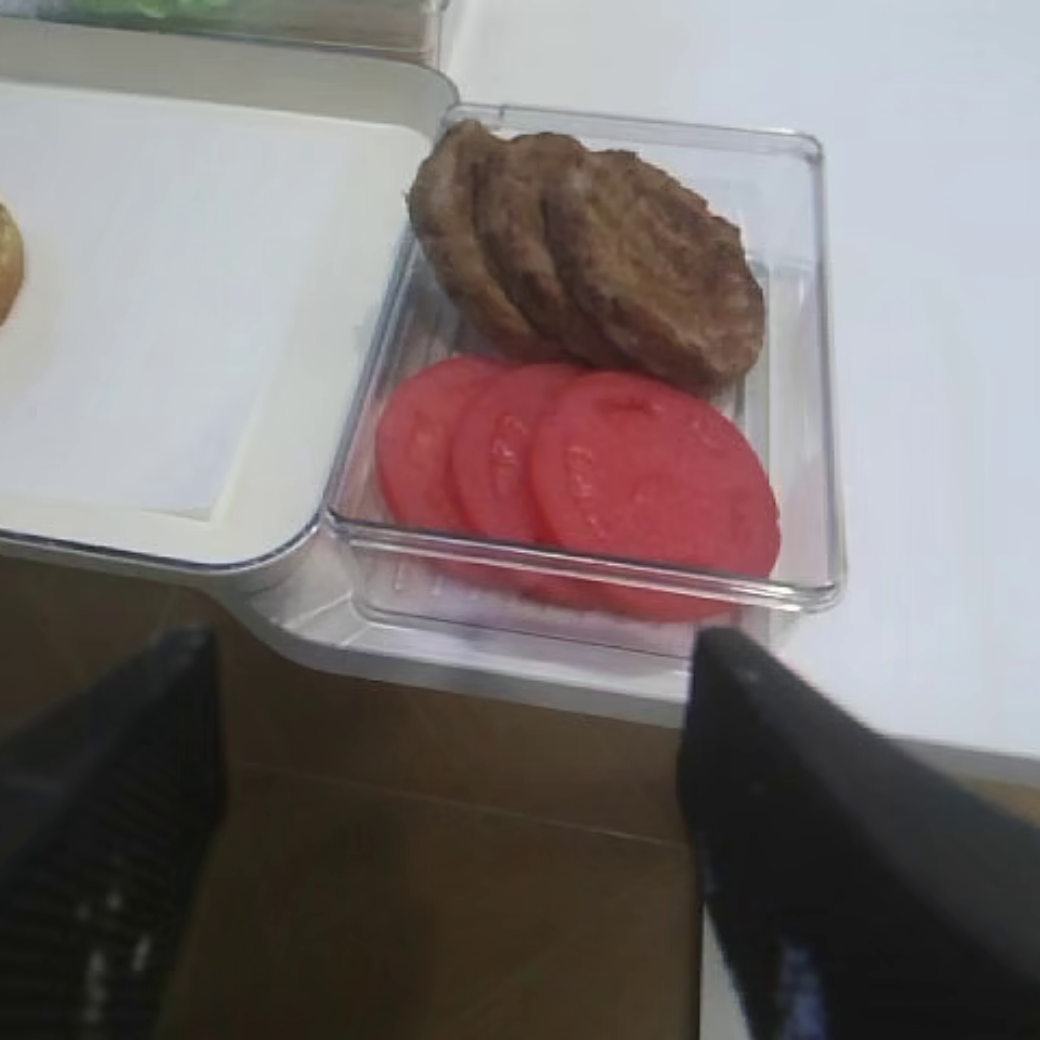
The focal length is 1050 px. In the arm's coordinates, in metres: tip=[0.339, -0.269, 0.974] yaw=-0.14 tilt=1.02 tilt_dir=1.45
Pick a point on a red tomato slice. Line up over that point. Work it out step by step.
Red tomato slice: at (642, 475)
Where the gripper would land: (471, 995)
Offset right in the picture ≈ 0.052 m
Offset up in the picture ≈ 0.134 m
Picture right, in the arm's axes = (cos(yaw), sin(yaw)) = (cos(-0.14), sin(-0.14)) = (0.990, -0.140)
Picture up, in the arm's axes = (-sin(yaw), cos(yaw)) = (0.140, 0.990)
Move = offset right × picture right + offset up × picture up = 0.052 × (0.990, -0.140) + 0.134 × (0.140, 0.990) = (0.070, 0.125) m
Goal = tip + move = (0.339, -0.269) + (0.070, 0.125) = (0.409, -0.144) m
Distance to move = √(0.070² + 0.125²) = 0.143 m
Lined up before the move (within 0.02 m)? 0.143 ≥ 0.02, so no
